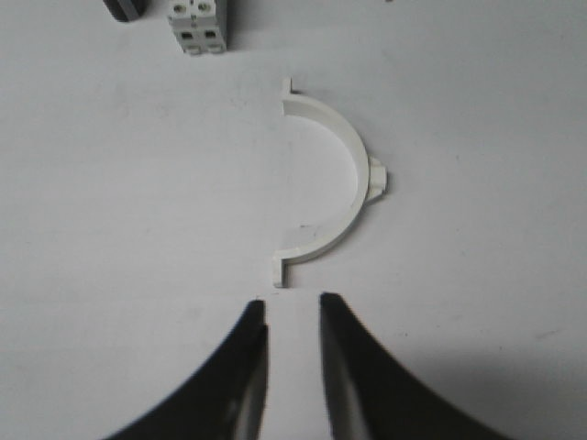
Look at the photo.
whether pixel (523, 18) is farther from the viewer than pixel (293, 292)
yes
whether pixel (507, 148) is farther from the viewer than pixel (33, 53)
no
What is the direct line distance between pixel (293, 292) and pixel (557, 271), in millimetres? Digits only.
168
Guess how far pixel (244, 193) is from the lens. Measure in millimetres. Digits only.
319
Estimate how far from the lens pixel (557, 271) is. Measure in millimetres. Digits only.
288
Between pixel (33, 53) and pixel (244, 193), how far is it, in millimetres? Digits only.
215
